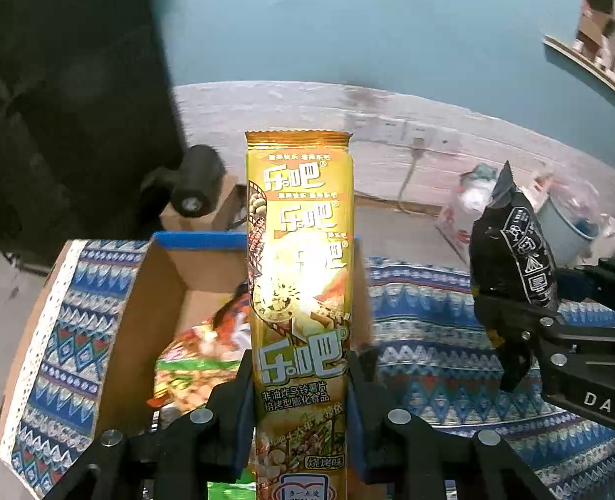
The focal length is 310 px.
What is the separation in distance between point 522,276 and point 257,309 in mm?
149

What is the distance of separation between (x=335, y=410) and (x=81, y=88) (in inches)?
26.09

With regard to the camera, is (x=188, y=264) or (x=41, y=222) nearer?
(x=188, y=264)

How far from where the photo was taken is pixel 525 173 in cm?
79.7

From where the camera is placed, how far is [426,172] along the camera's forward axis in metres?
0.91

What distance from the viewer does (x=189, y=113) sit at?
32.18 inches

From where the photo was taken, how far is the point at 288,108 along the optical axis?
31.45 inches

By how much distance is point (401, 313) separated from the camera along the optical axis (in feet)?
1.15

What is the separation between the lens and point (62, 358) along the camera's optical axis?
304mm

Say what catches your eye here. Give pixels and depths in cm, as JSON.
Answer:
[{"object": "black snack bag", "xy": [515, 253], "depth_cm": 14.5}, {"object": "tall gold snack pack", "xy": [299, 292], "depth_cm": 9.8}, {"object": "patterned blue cloth", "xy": [428, 342], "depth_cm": 33.2}, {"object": "open cardboard box", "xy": [161, 292], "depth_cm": 31.9}]

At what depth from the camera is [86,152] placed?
47.9cm

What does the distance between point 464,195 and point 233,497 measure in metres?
0.82

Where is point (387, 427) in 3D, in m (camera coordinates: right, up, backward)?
(0.022, -0.046, -0.068)

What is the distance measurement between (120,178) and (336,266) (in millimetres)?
714

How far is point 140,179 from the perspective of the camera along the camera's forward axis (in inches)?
27.65

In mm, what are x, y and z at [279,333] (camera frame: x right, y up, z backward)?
(-9, -27, -97)

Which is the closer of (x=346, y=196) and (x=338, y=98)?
(x=346, y=196)

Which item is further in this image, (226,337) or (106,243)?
(106,243)
